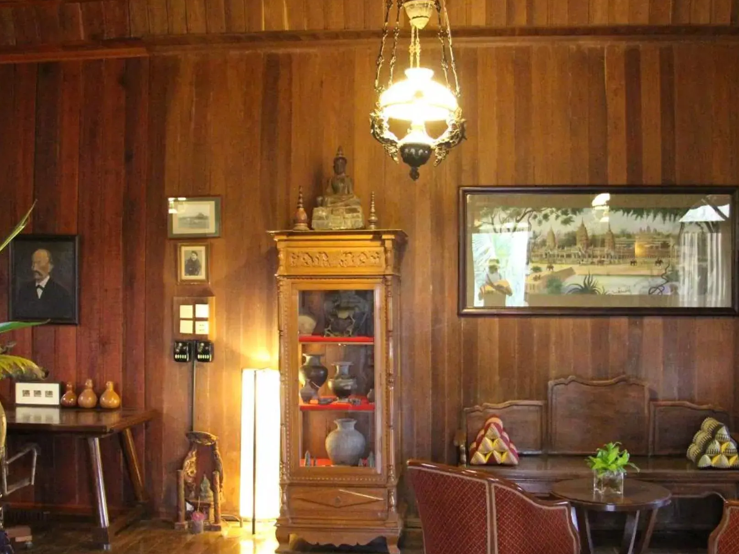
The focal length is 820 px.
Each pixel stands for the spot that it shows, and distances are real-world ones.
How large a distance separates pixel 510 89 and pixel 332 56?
49.6 inches

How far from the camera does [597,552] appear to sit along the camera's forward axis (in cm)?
514

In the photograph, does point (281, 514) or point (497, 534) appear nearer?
point (497, 534)

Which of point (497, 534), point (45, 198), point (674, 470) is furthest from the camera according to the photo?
point (45, 198)

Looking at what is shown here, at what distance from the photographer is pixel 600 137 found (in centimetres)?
558

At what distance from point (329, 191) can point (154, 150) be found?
1.40m

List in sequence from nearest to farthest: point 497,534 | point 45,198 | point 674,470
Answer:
1. point 497,534
2. point 674,470
3. point 45,198

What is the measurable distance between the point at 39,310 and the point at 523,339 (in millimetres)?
3464

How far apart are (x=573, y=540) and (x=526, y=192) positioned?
2450 millimetres

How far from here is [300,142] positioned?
5.76m

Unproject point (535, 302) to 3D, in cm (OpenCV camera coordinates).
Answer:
(112, 17, 555)

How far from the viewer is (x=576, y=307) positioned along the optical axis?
553cm

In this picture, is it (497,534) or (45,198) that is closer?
(497,534)

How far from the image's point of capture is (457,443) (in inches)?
209

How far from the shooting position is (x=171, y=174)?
5871 mm

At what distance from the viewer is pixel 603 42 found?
5587 millimetres

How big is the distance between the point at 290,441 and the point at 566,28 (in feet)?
10.7

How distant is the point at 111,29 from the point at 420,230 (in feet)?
8.40

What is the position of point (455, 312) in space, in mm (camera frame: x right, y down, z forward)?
(590, 242, 5606)

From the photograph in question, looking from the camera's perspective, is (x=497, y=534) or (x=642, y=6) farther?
(x=642, y=6)

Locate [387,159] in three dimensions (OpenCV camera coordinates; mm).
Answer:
(123, -814, 5682)

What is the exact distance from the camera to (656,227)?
217 inches

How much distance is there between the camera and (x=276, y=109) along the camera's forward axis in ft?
19.0
